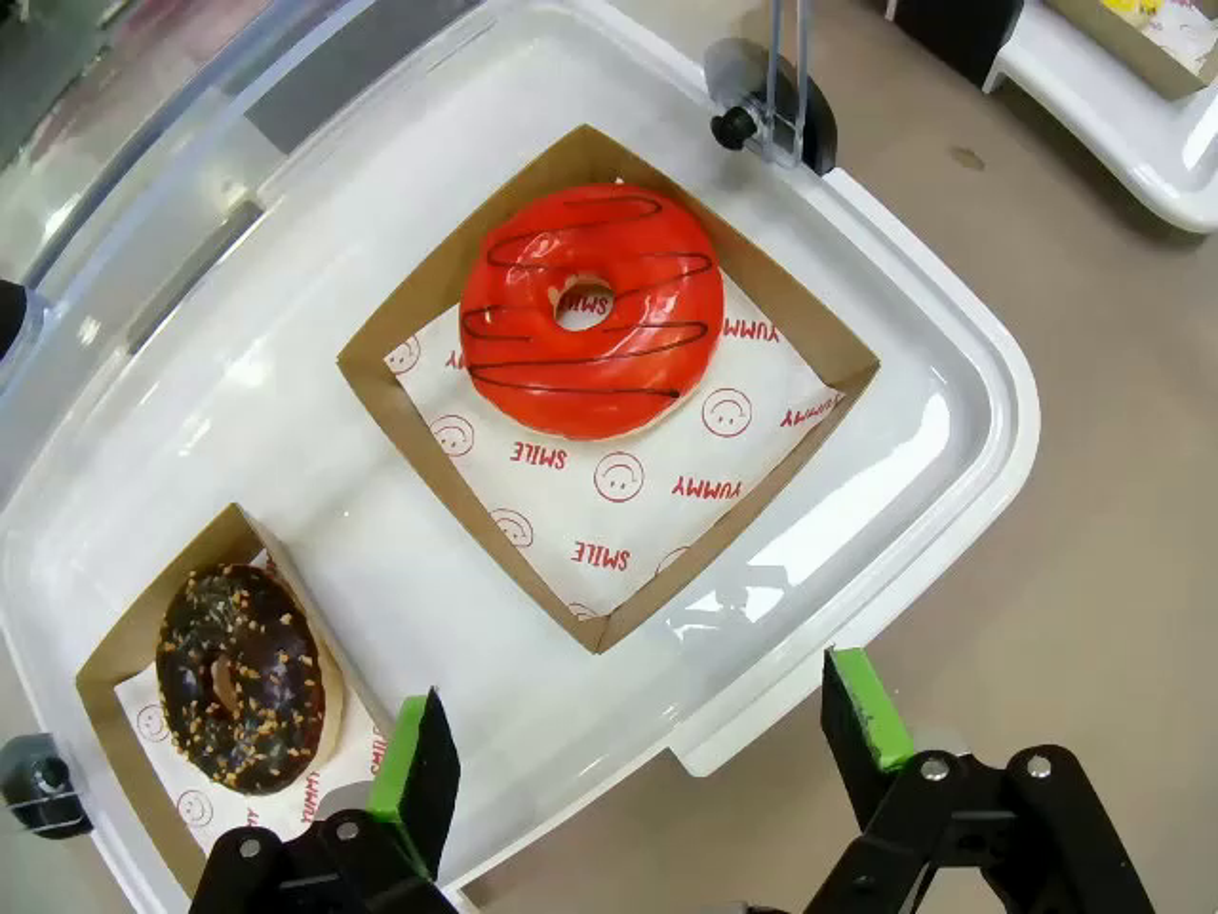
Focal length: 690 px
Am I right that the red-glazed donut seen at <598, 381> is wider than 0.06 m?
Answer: yes
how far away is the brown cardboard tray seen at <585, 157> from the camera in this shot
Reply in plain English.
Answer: Roughly 0.240 m from the viewpoint.
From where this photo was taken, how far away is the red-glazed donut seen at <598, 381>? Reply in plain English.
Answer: Looks like 0.216 m.
